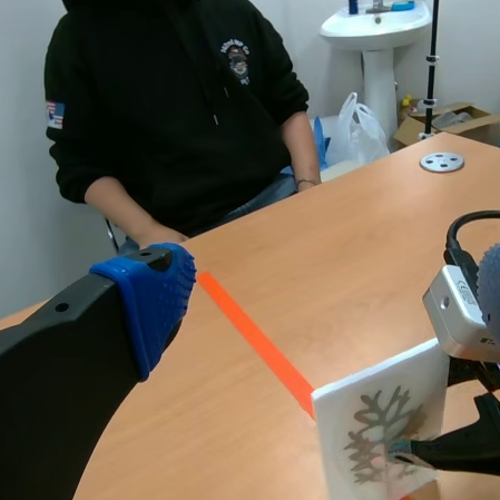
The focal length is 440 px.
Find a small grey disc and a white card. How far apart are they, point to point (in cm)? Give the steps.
Small grey disc: pixel (440, 163), depth ≈ 79.0 cm
White card: pixel (369, 408), depth ≈ 26.7 cm
Difference in the image plane ≈ 32.1 cm
Depth difference = 79.0 - 26.7 = 52.3 cm
Total distance = sqrt(difference in the image plane^2 + depth difference^2) = sqrt(32.1^2 + 52.3^2) = 61.4 cm
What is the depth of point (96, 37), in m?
0.758
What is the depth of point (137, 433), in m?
0.399
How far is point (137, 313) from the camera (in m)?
0.097
